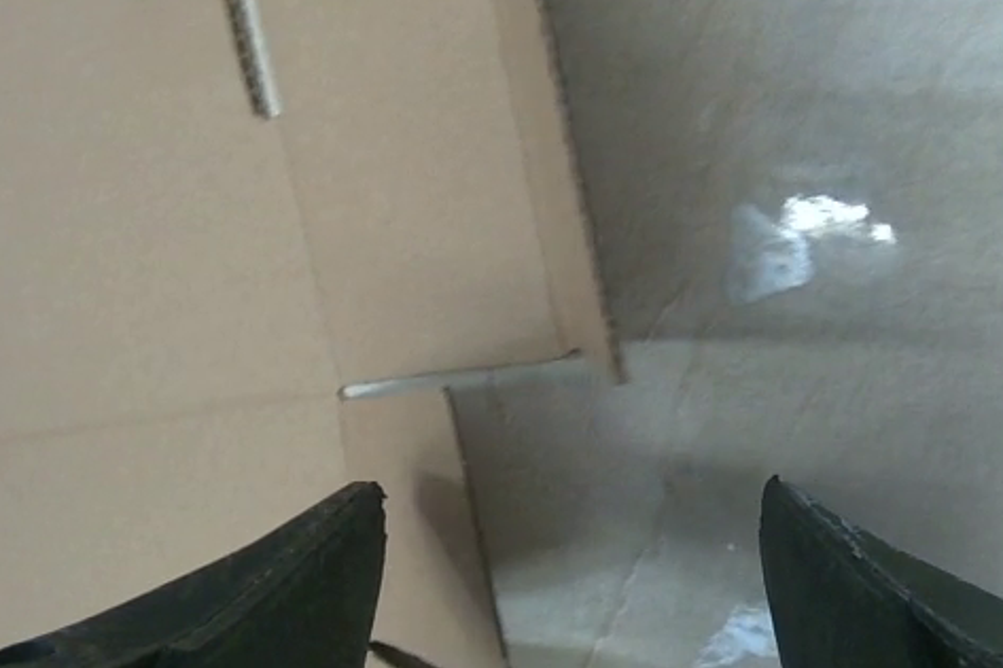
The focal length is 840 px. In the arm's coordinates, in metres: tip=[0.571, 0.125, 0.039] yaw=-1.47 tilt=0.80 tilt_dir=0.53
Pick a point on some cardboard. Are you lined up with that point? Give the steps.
Cardboard: pixel (143, 278)
Spot straight below the gripper: (604, 469)
Offset right in the picture ≈ -0.120 m
Offset up in the picture ≈ 0.036 m
Picture right, in the arm's axes = (cos(yaw), sin(yaw)) = (cos(-1.47), sin(-1.47)) = (0.101, -0.995)
Picture up, in the arm's axes = (-sin(yaw), cos(yaw)) = (0.995, 0.101)
Move = offset right * picture right + offset up * picture up = -0.120 * (0.101, -0.995) + 0.036 * (0.995, 0.101) = (0.024, 0.123) m
Target = tip + move = (0.571, 0.125) + (0.024, 0.123) = (0.595, 0.248) m
Distance to move = sqrt(0.024^2 + 0.123^2) = 0.125 m
Lined up (within 0.02 m)? 0.125 >= 0.02, so no
